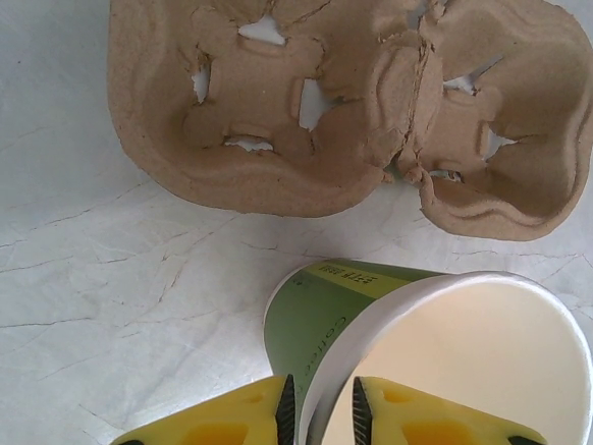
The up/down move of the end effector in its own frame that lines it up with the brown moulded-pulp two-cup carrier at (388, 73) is 6.5 centimeters up.
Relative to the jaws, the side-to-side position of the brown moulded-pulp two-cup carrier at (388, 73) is 2.6 centimeters right.
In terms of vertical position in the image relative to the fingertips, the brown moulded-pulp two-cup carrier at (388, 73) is further up.
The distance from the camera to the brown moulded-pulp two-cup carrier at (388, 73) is 15.2 centimeters.
